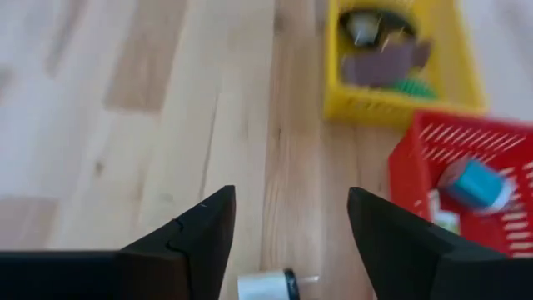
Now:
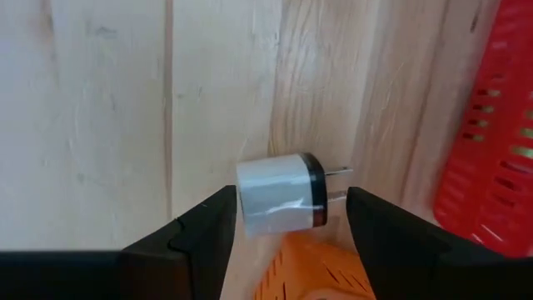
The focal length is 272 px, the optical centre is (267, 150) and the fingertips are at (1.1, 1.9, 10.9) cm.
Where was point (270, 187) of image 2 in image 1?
[260, 294]
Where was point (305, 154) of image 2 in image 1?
[285, 269]
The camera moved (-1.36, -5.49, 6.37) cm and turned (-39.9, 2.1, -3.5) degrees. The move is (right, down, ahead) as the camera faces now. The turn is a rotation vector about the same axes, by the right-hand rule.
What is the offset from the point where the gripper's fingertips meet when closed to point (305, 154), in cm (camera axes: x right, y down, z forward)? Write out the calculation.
Match in image 1: (285, 269)
Lens distortion: small
Corrected for the turn = (285, 269) rotated by (39.9, -2.1, 3.5) degrees = (273, 71)
Disparity in y = 71 − 154 = -83 px
Pixels from centre = 71 − 150 = -79 px
Depth = (focal length × move down − pixels from centre × move ahead) / disparity = (272 × (-5.49) − (-79) × 6.37) / (-83) = (-1493.28 − (-503.23)) / (-83) = -990.05 / (-83) = 11.9 cm
Right of the camera = (x − centre x) × depth / focal length = (305 − 267) × 11.9 / 272 = 1.7 cm
Down from the camera = (y − centre y) × depth / focal length = (154 − 150) × 11.9 / 272 = 0.2 cm
Offset = (right, down, depth) − fingertips = (1.7, 0.2, 11.9) − (1.1, 1.9, 10.9) = (0.6, -1.7, 1.0) cm
Between the fingers? no
